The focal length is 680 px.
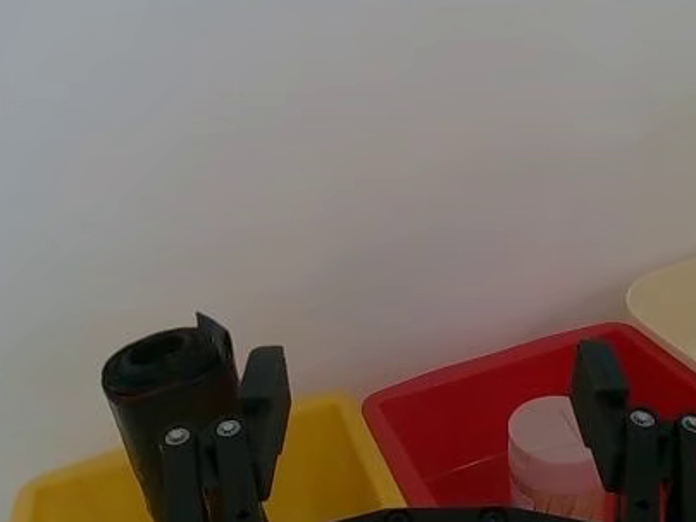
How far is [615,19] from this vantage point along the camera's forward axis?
38.0 centimetres

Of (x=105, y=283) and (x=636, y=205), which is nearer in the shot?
(x=105, y=283)

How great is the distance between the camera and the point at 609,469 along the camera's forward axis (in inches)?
5.50

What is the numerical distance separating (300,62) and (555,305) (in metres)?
0.23

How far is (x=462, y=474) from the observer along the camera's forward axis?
1.360ft

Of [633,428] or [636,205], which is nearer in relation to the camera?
[633,428]

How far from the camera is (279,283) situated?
1.254ft

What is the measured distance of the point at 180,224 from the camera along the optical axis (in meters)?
0.35

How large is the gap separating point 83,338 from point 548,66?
0.29 m

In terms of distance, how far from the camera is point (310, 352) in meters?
0.41

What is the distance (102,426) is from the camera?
15.54 inches

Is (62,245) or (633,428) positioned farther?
(62,245)

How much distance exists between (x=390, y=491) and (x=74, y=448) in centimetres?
19.1

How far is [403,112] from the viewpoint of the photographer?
0.37 meters

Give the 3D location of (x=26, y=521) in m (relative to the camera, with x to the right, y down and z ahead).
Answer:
(-0.158, 0.129, 0.346)

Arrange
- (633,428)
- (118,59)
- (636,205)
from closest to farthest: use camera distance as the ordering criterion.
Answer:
(633,428)
(118,59)
(636,205)

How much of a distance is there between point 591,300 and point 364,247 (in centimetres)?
17.6

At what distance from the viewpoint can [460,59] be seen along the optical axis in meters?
0.36

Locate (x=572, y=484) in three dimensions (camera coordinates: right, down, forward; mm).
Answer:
(103, 103, 301)

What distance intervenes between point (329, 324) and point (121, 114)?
0.16 m

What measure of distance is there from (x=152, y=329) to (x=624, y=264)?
310 mm

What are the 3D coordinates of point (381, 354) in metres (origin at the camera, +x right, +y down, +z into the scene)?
(0.021, 0.058, 0.421)

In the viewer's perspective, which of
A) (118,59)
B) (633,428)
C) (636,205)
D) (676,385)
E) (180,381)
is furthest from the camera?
(636,205)
